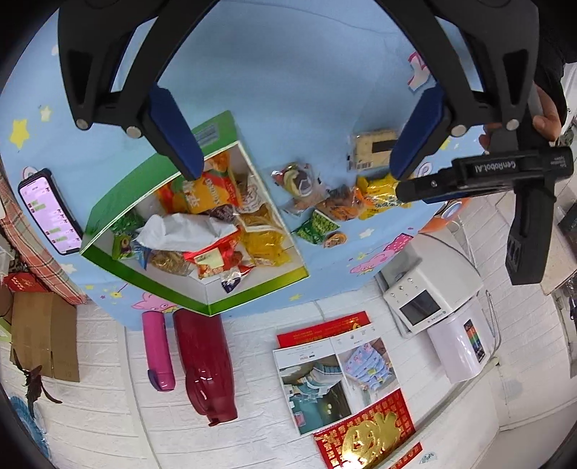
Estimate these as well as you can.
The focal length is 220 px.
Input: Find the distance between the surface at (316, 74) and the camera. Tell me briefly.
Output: The surface at (316, 74) sits 17.2 centimetres from the camera.
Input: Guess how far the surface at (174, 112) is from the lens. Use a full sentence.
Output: From where the picture was taken, the surface at (174, 112) is about 6.9 centimetres away.
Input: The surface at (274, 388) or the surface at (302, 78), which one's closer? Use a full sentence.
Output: Comparing the surface at (302, 78) and the surface at (274, 388), the smaller distance from the camera belongs to the surface at (302, 78).
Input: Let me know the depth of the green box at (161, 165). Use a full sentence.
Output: The z-distance from the camera to the green box at (161, 165) is 15.6 centimetres.
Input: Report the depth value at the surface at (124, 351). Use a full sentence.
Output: The z-distance from the camera to the surface at (124, 351) is 44.3 centimetres.
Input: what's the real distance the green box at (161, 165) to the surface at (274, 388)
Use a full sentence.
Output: From the green box at (161, 165) to the surface at (274, 388) it is 63.1 centimetres.
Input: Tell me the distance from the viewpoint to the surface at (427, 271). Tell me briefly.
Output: The surface at (427, 271) sits 69.0 centimetres from the camera.
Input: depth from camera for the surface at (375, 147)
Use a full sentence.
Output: The camera sees the surface at (375, 147) at a depth of 26.3 centimetres.
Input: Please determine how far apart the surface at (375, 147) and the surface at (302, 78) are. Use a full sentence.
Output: Going straight from the surface at (375, 147) to the surface at (302, 78) covers 13.8 centimetres.
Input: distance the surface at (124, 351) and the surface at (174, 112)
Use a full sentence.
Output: Going straight from the surface at (124, 351) to the surface at (174, 112) covers 70.7 centimetres.
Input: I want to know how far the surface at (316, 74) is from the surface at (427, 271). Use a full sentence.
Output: The surface at (316, 74) and the surface at (427, 271) are 73.1 centimetres apart.
